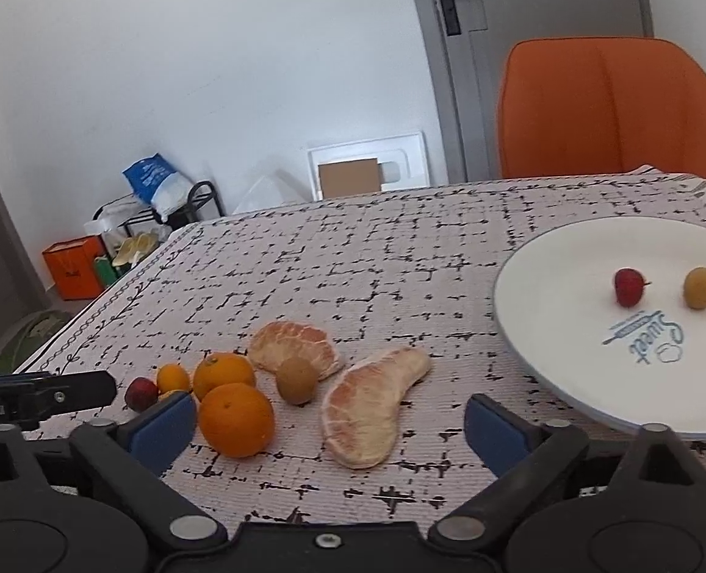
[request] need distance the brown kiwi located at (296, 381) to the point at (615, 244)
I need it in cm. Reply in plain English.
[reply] Best guess: 22.9 centimeters.
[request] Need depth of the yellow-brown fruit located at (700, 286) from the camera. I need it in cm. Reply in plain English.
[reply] 22.2 centimeters.
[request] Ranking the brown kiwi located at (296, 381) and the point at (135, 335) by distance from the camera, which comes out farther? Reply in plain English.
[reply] The point at (135, 335), it's more distant.
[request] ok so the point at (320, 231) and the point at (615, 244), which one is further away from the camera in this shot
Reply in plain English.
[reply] The more distant is the point at (320, 231).
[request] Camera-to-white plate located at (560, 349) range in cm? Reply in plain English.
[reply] About 23.8 centimeters.
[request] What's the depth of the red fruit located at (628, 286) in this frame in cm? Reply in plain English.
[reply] 24.6 centimeters, roughly.
